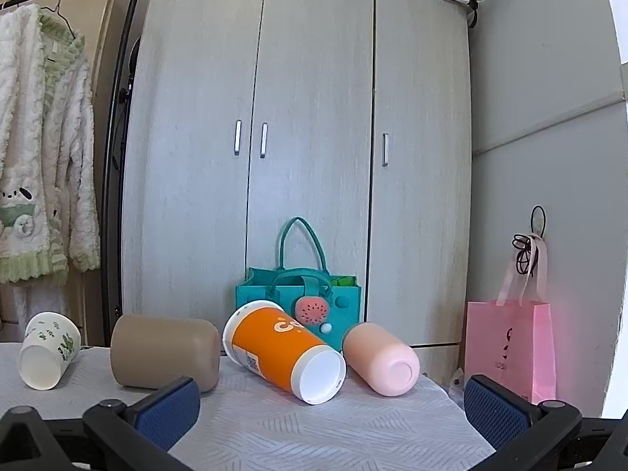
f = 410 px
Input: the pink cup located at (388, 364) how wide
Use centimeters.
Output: My estimate is 5.6 centimeters.
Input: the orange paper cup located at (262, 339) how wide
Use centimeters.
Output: My estimate is 6.7 centimeters.
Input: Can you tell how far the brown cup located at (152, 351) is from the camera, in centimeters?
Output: Depth: 37.0 centimeters.
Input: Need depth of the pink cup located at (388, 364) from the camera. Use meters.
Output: Somewhere near 0.415 meters.
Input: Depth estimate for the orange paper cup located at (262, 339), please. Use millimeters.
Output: Around 428 millimeters.
